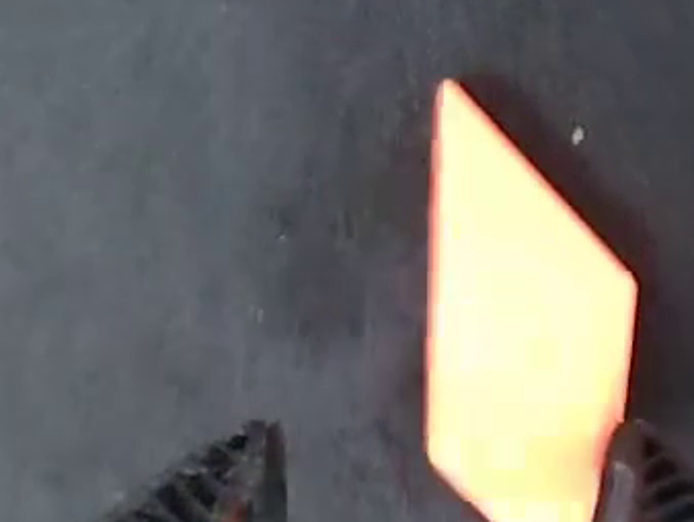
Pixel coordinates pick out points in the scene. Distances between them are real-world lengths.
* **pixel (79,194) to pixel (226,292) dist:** 3 cm.
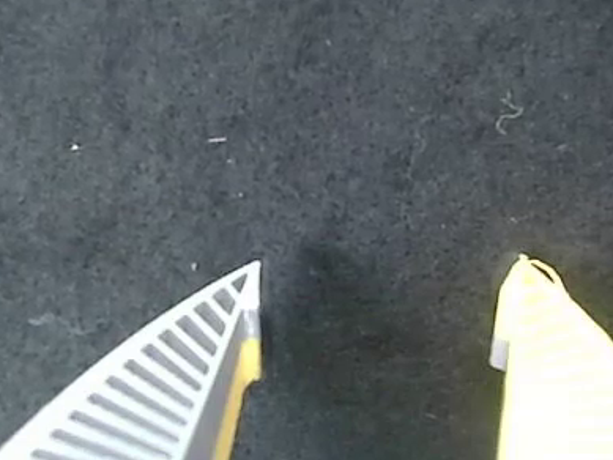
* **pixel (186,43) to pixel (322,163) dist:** 4 cm.
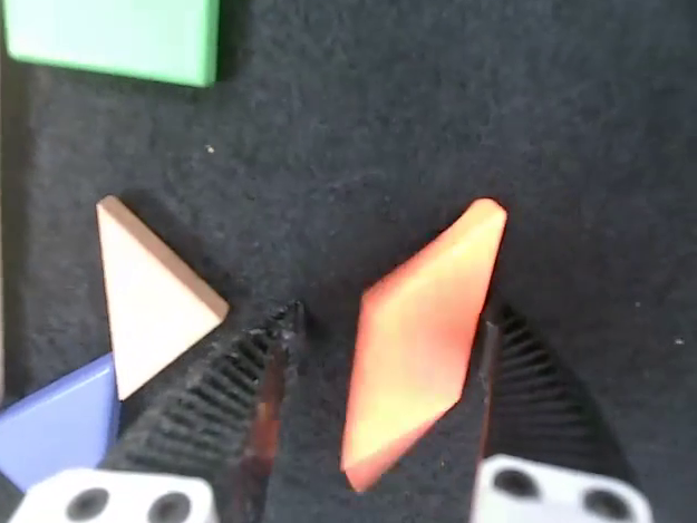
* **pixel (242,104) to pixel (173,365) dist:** 7 cm.
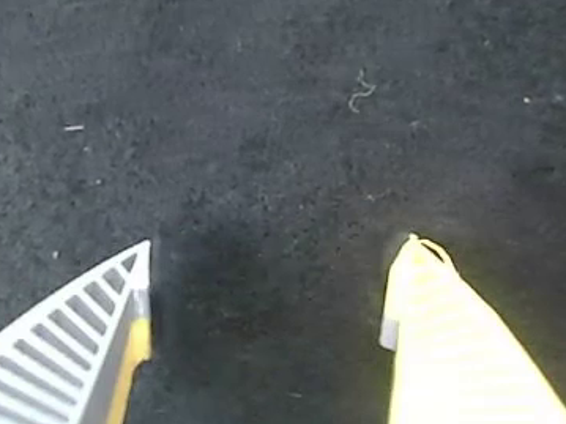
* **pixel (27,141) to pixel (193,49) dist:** 4 cm.
